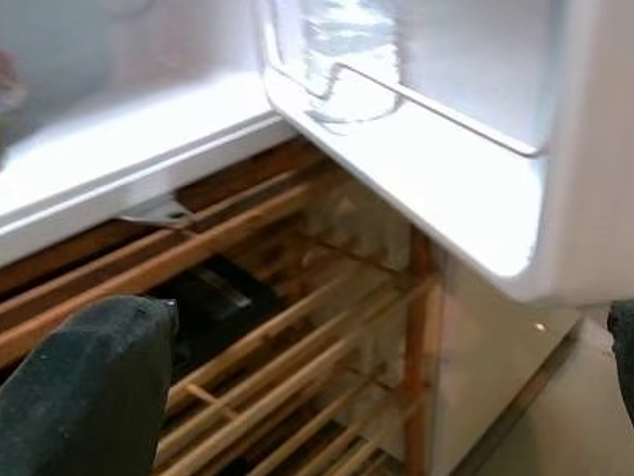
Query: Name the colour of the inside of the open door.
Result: White
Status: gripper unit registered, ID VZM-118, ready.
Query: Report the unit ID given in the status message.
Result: The unit ID is VZM-118.
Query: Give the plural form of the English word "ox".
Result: Oxen
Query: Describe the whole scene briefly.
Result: A small white fridge stands with its door open, and a clear container sits on the door's shelf behind a wire rail. Below the fridge is a wooden slatted rack with a dark item on it. Dark gripper fingers show at the lower left and right edges, and the image is somewhat blurry.
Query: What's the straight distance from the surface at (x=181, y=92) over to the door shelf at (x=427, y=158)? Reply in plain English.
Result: About 29 centimetres, straight-line.
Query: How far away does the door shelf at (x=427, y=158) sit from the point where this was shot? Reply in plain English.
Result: About 36 centimetres from the camera.
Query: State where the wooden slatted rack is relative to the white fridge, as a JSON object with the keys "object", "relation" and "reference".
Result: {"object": "wooden slatted rack", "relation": "under", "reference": "white fridge"}
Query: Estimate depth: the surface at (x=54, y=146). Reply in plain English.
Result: It's 49 centimetres away.
